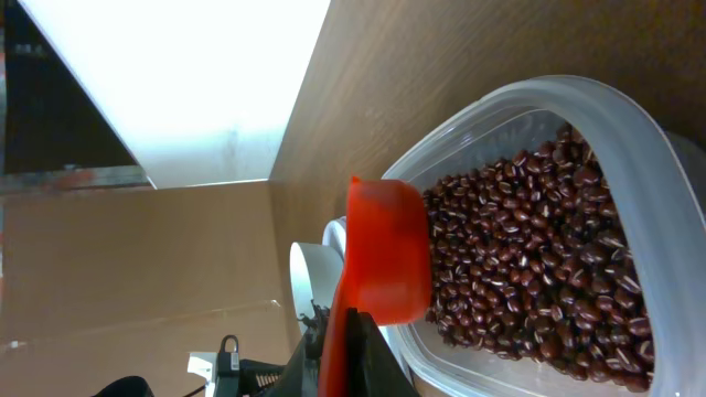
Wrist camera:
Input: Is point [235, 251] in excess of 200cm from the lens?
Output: no
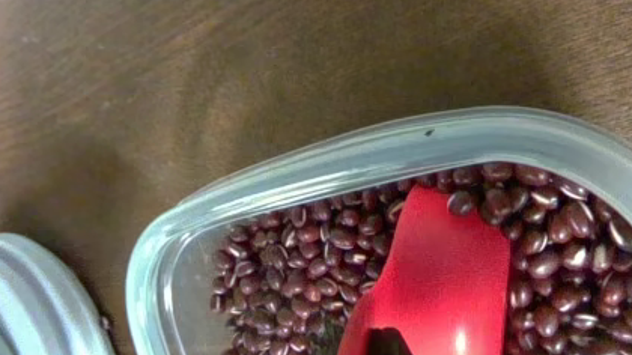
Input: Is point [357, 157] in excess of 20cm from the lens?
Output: no
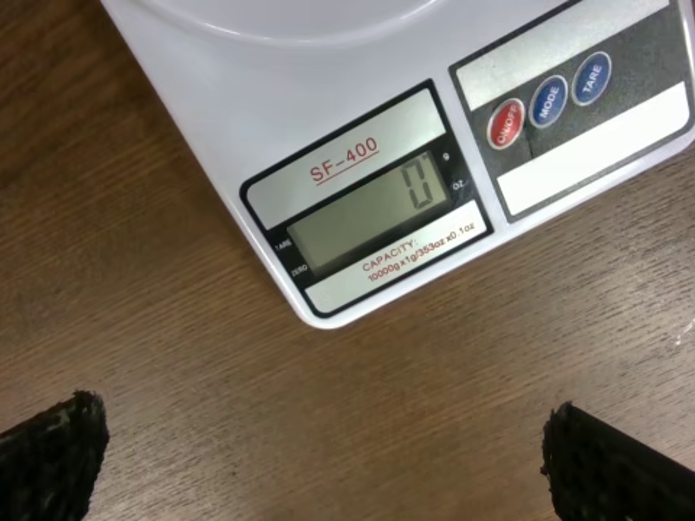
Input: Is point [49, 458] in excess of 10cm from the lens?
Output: no
